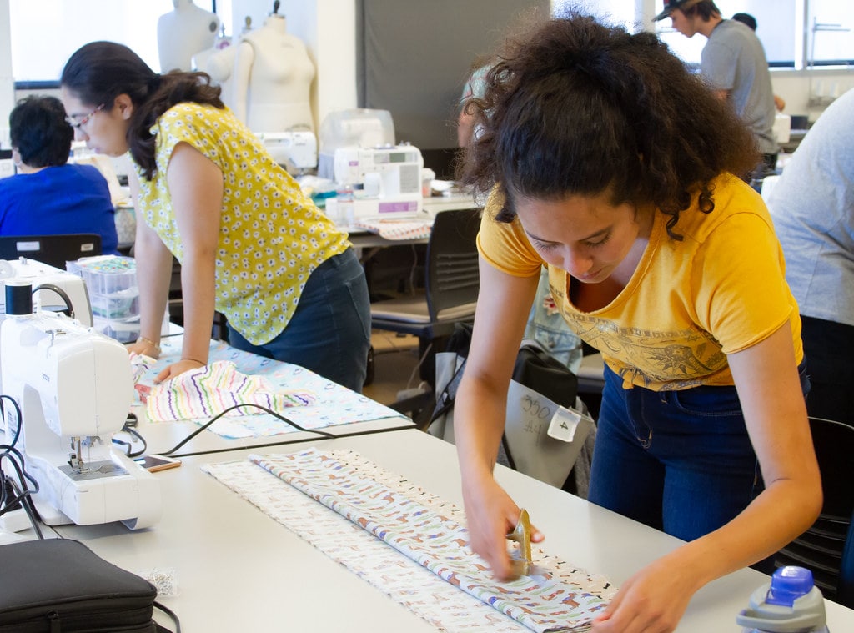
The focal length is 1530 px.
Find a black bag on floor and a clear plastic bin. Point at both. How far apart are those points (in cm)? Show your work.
Black bag on floor: at (529, 409), depth ≈ 393.5 cm
Clear plastic bin: at (106, 273), depth ≈ 428.8 cm
Offset across the image ≈ 121.8 cm
Depth offset = 428.8 - 393.5 = 35.3 cm
Distance = sqrt(offset across the image^2 + depth offset^2) = sqrt(121.8^2 + 35.3^2) = 126.8 cm
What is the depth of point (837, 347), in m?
3.918
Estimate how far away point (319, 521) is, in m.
3.019
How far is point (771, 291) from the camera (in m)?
2.709
